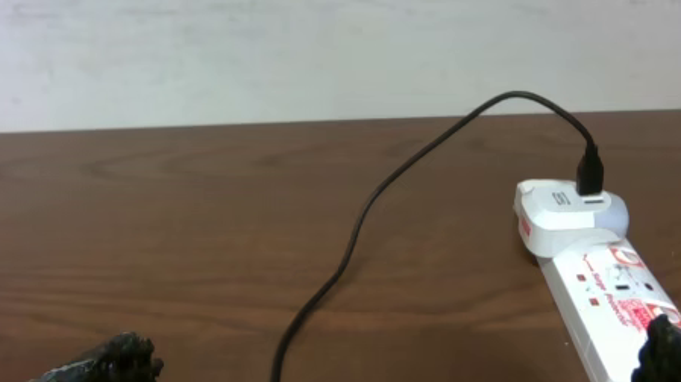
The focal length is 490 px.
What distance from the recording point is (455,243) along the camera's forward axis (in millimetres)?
386

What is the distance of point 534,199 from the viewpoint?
33.0 centimetres

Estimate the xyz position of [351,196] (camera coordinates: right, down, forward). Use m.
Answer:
(0.011, 0.005, 0.463)

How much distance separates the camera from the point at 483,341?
299mm

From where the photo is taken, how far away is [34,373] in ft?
1.043

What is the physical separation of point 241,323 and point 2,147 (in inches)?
18.55

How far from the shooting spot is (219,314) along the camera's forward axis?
344 mm

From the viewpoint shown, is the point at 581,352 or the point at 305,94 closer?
the point at 581,352

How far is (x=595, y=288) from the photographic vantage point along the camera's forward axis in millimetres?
295

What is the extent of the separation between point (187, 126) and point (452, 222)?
0.383 metres

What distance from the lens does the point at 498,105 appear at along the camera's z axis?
596mm

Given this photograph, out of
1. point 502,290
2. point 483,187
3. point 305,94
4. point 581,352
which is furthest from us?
point 305,94

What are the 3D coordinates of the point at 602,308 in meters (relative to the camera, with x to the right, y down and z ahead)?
(0.157, 0.070, 0.281)

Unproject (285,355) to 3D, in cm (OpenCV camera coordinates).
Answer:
(-3.3, 10.2, 30.7)

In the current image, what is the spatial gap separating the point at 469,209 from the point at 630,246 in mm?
133

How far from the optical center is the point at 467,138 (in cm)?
54.3

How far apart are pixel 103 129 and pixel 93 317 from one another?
0.364 meters

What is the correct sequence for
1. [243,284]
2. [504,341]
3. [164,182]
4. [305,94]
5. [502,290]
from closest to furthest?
[504,341]
[502,290]
[243,284]
[164,182]
[305,94]

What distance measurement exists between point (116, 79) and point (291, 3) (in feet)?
0.776

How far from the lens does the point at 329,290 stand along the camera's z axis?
0.354 meters

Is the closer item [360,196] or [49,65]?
[360,196]

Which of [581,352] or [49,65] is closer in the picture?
[581,352]

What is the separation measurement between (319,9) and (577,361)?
440 millimetres
